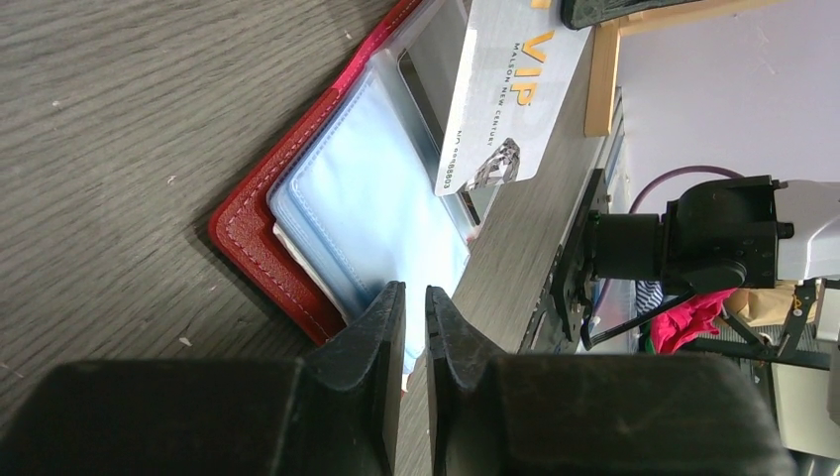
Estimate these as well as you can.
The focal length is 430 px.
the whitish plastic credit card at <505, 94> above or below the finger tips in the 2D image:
Above.
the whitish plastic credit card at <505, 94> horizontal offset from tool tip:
3.3 centimeters right.
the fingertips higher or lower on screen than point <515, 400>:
Higher.
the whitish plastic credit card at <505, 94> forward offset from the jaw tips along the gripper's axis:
5.7 centimeters.
